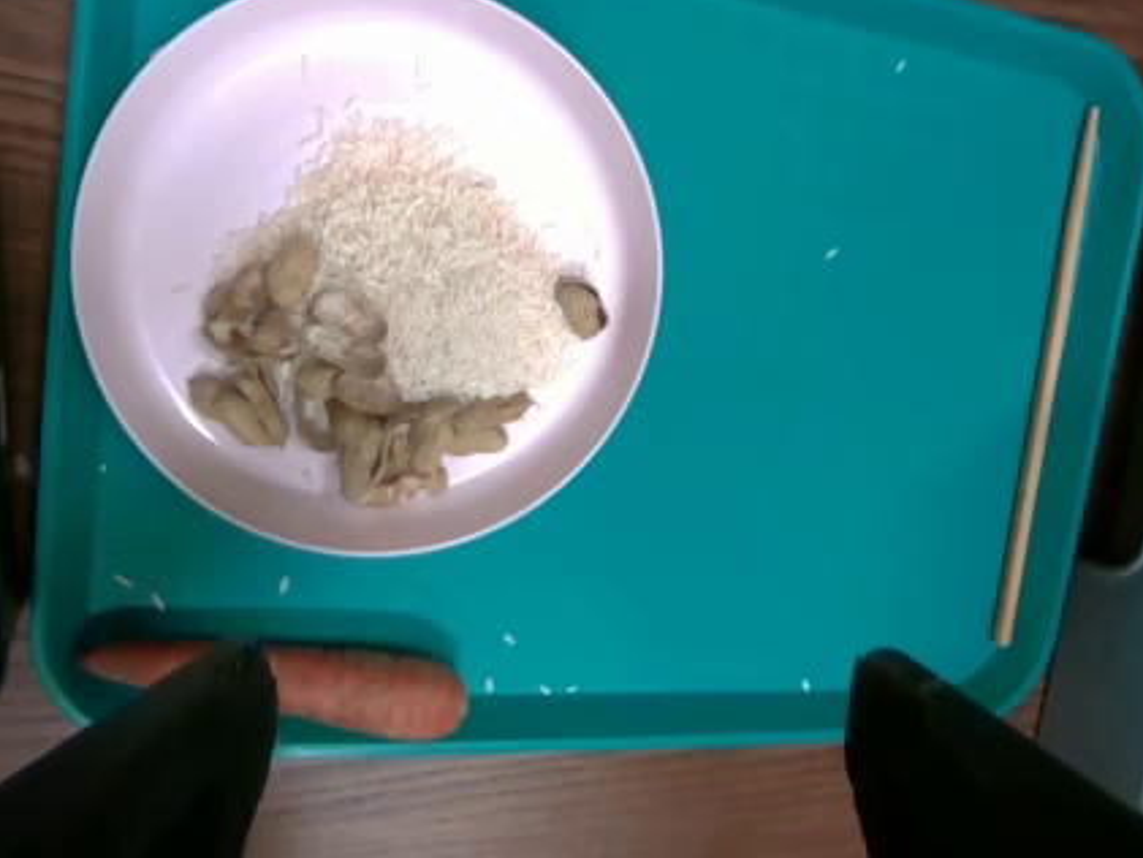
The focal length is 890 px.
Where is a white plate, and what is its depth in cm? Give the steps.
Position in the image: (378, 44)
Edges: (71, 263), (661, 263)
Apparent span = 661 - 71 = 590 px
Real span: about 18.6 cm
Depth = focal length * real span / apparent span = 890 * 18.6 / 590 = 28.1 cm
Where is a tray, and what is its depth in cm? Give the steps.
Position in the image: (769, 541)
Edges: (52, 296), (1112, 363)
Apparent span = sqrt((1112 - 52)^2 + (363 - 296)^2) = 1062 px
Real span: about 41.4 cm
Depth = focal length * real span / apparent span = 890 * 41.4 / 1062 = 34.7 cm
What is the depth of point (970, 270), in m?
0.37
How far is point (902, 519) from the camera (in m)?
0.38
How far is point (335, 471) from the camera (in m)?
0.29
